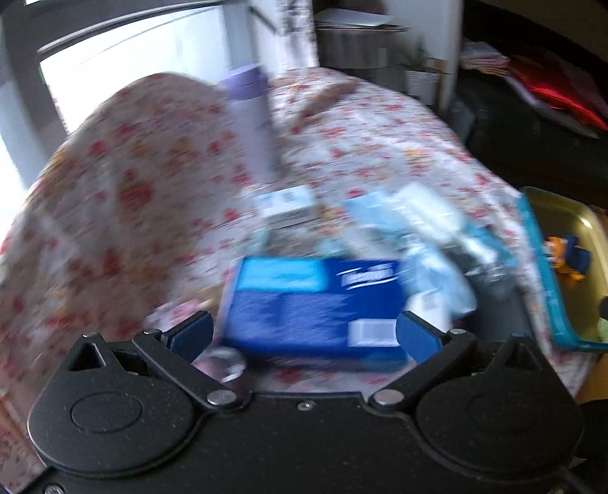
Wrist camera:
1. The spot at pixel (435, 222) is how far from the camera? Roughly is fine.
254 millimetres.
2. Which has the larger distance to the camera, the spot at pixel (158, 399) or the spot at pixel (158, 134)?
The spot at pixel (158, 134).
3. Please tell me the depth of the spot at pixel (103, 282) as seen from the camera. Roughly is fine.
228 millimetres.
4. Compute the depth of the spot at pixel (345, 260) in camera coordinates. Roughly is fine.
246 millimetres.
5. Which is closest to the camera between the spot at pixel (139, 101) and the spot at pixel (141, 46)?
The spot at pixel (139, 101).
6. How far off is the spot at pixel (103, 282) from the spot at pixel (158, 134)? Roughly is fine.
211 millimetres.
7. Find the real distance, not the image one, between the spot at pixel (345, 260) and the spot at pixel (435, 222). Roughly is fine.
97 millimetres.
